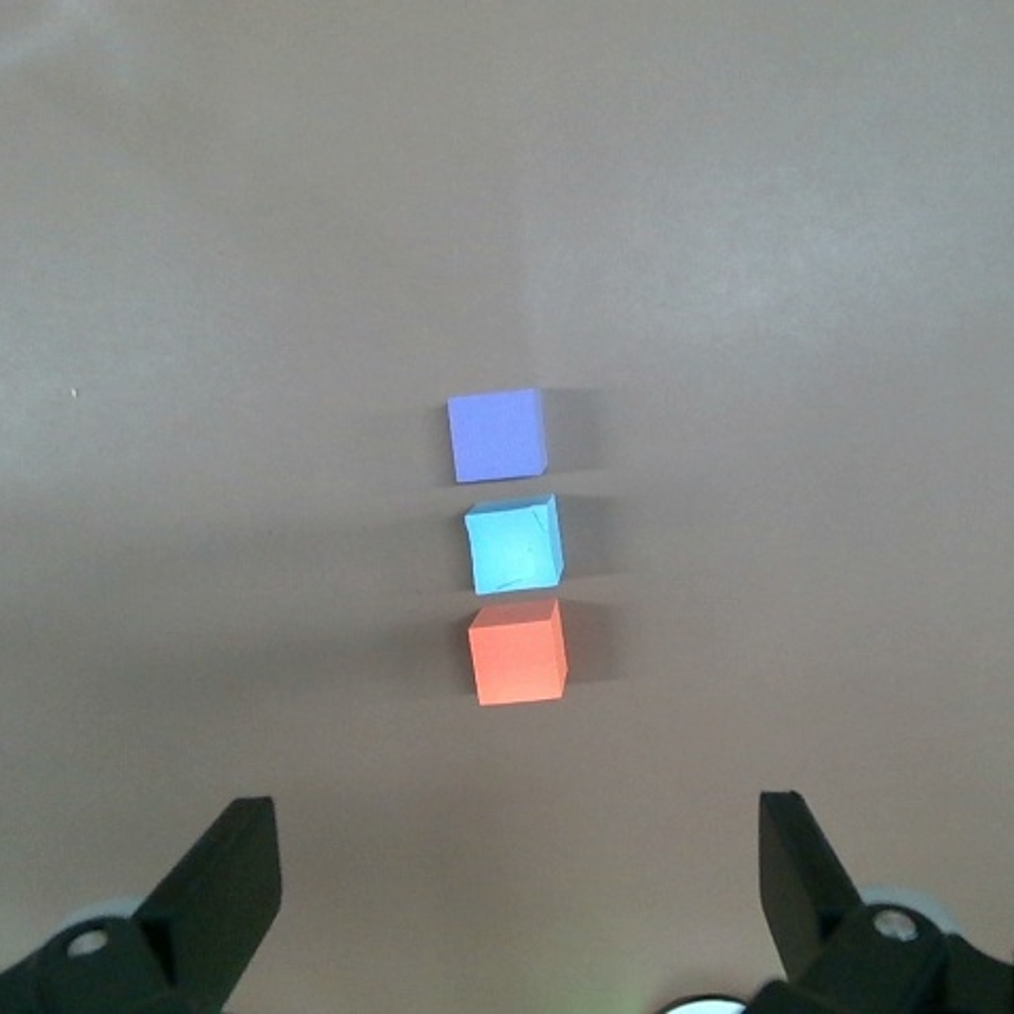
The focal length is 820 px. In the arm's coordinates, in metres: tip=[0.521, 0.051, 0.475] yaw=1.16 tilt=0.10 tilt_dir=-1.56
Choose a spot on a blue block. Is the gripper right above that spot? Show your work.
Blue block: at (514, 533)
Where the gripper would land: (609, 490)
Error right in the image ≈ -0.066 m
Error up in the image ≈ -0.022 m
Image right, in the arm's axes = (cos(yaw), sin(yaw)) = (cos(1.16), sin(1.16)) = (0.399, 0.917)
Image up, in the arm's axes = (-sin(yaw), cos(yaw)) = (-0.917, 0.399)
Move = error right × image right + error up × image up = -0.066 × (0.399, 0.917) + (-0.022) × (-0.917, 0.399) = (-0.006, -0.069) m
Target = tip + move = (0.521, 0.051) + (-0.006, -0.069) = (0.515, -0.018) m
Distance to move = √((-0.006)² + (-0.069)²) = 0.069 m
Lined up (within 0.02 m)? 0.069 ≥ 0.02, so no
